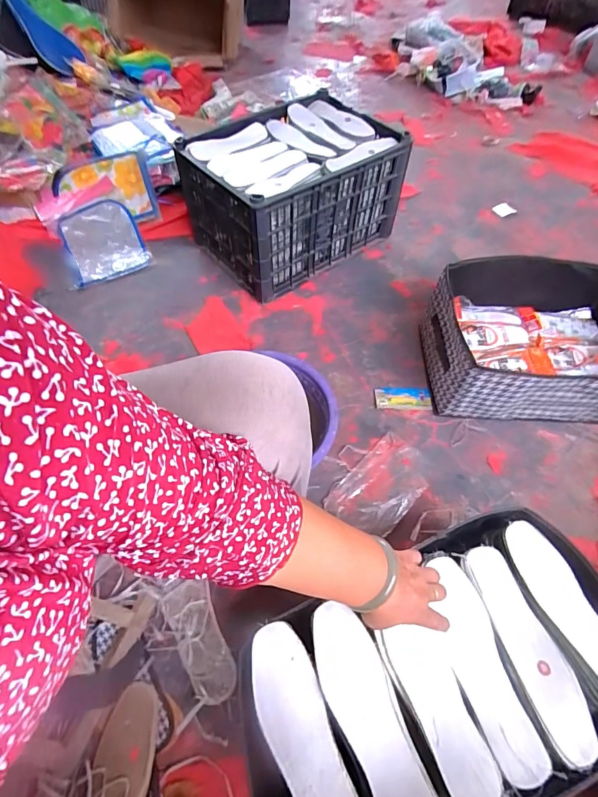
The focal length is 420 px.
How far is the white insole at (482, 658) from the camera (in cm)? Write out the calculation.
Opposite edges: (435, 557), (535, 787)
Actual span ≈ 30.7 cm
Span in pixels = √((535 − 435)² + (787 − 557)²) = 251 px
Distance from the camera = focal length × actual span / span in pixels = 420 × 30.7 / 251 = 51.4 cm
